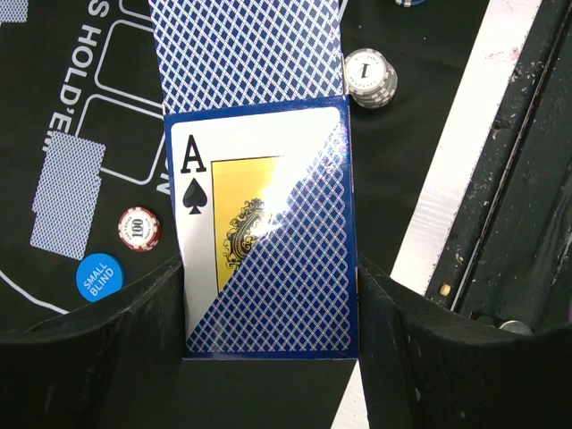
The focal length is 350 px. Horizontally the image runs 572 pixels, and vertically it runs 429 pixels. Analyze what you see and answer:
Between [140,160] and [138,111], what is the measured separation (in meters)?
0.049

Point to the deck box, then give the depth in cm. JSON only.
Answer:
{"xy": [269, 259], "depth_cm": 11.9}

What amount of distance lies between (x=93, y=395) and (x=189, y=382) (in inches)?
12.09

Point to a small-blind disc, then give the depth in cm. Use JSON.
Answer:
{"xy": [95, 278], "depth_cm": 34.8}

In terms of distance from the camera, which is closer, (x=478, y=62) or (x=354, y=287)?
(x=354, y=287)

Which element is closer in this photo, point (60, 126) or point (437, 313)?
point (437, 313)

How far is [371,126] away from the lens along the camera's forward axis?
0.321 meters

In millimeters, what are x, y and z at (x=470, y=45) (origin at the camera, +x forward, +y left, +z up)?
(310, -163, 156)

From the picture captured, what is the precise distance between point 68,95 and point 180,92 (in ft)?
1.035

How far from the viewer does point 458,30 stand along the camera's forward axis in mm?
311

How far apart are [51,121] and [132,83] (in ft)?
0.318

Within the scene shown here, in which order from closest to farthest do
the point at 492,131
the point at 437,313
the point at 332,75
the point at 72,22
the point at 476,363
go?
the point at 476,363 < the point at 437,313 < the point at 332,75 < the point at 492,131 < the point at 72,22

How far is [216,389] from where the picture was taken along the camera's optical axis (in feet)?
1.106

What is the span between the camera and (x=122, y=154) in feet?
1.147

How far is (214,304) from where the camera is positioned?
0.122 meters

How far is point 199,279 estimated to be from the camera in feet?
0.400

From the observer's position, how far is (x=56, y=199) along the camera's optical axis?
358 mm

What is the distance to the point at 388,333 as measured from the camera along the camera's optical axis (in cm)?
8.8

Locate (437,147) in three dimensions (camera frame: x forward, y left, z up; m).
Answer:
(0.313, -0.134, 0.065)
